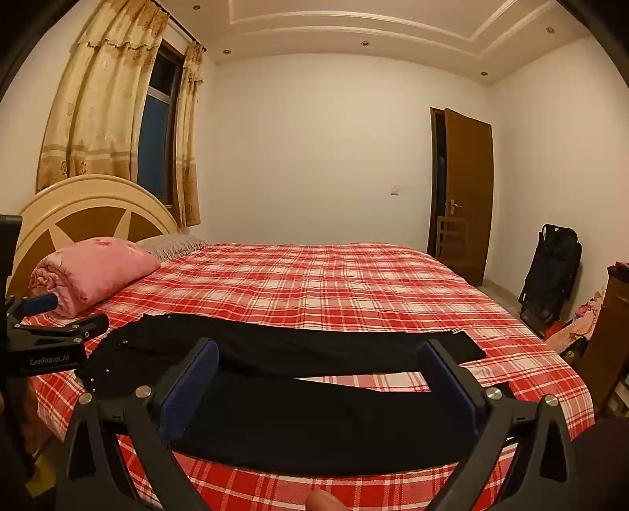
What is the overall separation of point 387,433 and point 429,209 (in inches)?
97.22

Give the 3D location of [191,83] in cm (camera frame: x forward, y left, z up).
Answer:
(144.1, 112.2, 166.8)

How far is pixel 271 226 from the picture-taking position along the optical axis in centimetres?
237.6

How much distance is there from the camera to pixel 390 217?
7.703 feet

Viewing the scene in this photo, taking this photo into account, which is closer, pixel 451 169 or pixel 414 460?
pixel 414 460

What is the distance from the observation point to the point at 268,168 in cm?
221.2

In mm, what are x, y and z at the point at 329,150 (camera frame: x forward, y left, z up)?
(2171, -119, 1179)

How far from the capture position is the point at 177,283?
0.827 metres

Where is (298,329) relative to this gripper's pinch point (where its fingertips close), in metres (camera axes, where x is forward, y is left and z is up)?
(0.440, 0.046, -0.106)

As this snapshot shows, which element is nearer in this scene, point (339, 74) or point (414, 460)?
point (414, 460)

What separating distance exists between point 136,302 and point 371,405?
2.477 ft

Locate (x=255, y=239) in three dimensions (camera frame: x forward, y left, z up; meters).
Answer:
(2.412, 0.634, 0.310)

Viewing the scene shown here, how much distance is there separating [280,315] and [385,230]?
199.2 centimetres

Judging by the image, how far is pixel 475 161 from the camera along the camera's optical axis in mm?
2004

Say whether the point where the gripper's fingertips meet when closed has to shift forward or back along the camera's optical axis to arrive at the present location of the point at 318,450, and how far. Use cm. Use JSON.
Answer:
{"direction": "forward", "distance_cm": 12.7}

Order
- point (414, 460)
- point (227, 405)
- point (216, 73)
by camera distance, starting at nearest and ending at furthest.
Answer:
point (414, 460)
point (227, 405)
point (216, 73)

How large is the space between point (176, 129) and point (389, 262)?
77.02 inches

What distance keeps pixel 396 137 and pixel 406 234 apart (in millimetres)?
1037

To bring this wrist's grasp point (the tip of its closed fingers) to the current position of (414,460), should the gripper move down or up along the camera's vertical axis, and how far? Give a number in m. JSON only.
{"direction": "down", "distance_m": 0.215}

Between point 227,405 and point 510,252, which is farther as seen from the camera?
point 510,252

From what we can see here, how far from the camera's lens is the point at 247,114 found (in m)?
2.042

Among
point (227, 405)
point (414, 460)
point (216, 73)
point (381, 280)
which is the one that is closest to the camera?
point (414, 460)

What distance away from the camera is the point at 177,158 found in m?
1.593

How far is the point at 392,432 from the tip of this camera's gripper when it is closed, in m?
0.270

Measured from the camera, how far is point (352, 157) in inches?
86.09

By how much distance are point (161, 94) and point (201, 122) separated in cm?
75.6

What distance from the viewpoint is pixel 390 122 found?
2.062 m
